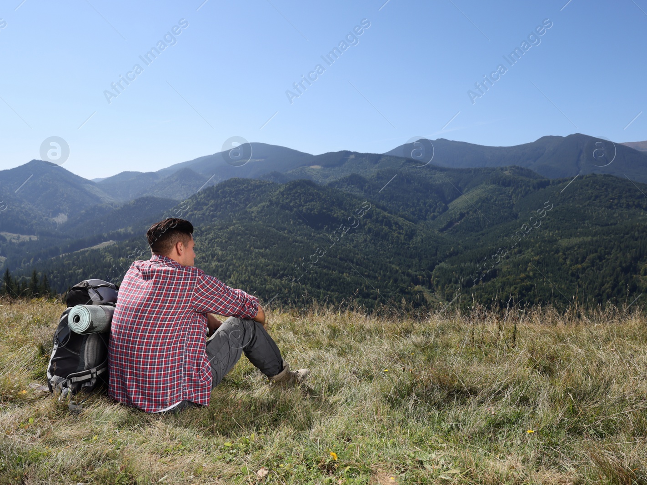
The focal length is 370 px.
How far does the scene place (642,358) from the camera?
12.8ft

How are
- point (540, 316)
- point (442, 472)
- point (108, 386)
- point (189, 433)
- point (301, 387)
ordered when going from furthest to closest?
point (540, 316) > point (301, 387) > point (108, 386) > point (189, 433) > point (442, 472)

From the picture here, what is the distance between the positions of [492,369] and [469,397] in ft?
1.75

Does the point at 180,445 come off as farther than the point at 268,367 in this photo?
No

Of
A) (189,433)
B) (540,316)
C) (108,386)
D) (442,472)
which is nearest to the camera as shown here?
(442,472)

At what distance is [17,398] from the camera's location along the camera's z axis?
10.4ft

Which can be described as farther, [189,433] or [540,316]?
[540,316]

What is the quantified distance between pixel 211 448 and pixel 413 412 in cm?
169

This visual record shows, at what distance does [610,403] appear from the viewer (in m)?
3.02

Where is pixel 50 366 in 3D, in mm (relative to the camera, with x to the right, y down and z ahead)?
(-2354, 1071, 3201)

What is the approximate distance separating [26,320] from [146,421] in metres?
4.43

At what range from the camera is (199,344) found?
320cm

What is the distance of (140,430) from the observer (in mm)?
2749

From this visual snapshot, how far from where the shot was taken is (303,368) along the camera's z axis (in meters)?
4.40

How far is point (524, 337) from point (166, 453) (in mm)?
4514

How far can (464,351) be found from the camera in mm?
4672

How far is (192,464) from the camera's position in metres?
2.34

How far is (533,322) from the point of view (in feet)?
19.5

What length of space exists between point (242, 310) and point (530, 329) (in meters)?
4.49

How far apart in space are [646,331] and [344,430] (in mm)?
5024

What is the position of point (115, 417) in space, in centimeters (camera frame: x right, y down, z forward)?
(-161, 137, 288)

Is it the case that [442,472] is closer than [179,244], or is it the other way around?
[442,472]

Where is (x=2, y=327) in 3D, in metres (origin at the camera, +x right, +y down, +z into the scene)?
(-4.89, 1.30, 5.67)
